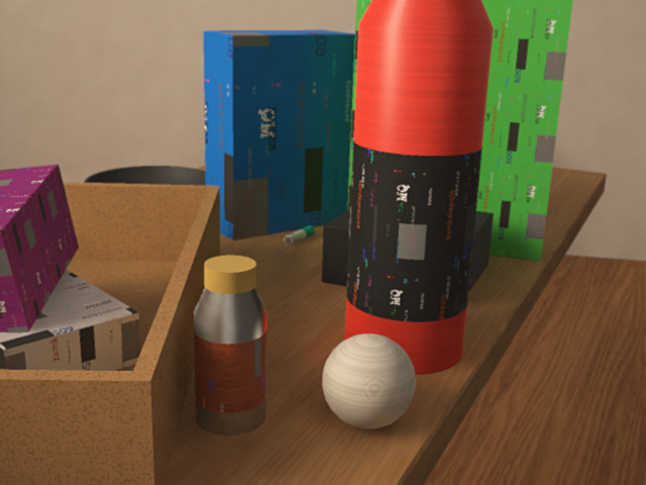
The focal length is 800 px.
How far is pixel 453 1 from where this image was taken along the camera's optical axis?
0.489 m

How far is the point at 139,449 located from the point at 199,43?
2635 mm

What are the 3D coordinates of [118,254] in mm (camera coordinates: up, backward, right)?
(-11, -747, -191)

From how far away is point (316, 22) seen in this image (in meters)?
2.791

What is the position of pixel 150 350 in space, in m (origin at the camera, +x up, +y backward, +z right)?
(-0.055, -0.411, -0.089)

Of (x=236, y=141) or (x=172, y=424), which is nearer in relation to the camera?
(x=172, y=424)

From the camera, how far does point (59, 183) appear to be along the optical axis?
1.934ft

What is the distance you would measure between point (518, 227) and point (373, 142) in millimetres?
321

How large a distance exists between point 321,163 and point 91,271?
10.83 inches

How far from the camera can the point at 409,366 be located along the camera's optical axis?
0.474 m

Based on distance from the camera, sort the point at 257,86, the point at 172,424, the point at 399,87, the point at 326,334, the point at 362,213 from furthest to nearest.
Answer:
the point at 257,86 → the point at 326,334 → the point at 362,213 → the point at 399,87 → the point at 172,424

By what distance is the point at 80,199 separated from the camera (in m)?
0.730

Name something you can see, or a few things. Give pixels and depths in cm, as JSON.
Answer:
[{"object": "battery", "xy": [299, 235], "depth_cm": 82.4}, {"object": "ball", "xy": [368, 381], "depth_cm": 45.8}, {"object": "bottle", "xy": [230, 349], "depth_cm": 45.7}, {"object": "box", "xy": [278, 127], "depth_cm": 81.9}]

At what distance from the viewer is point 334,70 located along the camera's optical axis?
0.839m

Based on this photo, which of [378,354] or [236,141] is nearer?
[378,354]

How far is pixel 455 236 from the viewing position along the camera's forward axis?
533 millimetres

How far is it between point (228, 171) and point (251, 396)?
0.380 metres

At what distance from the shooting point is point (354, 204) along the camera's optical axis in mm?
549
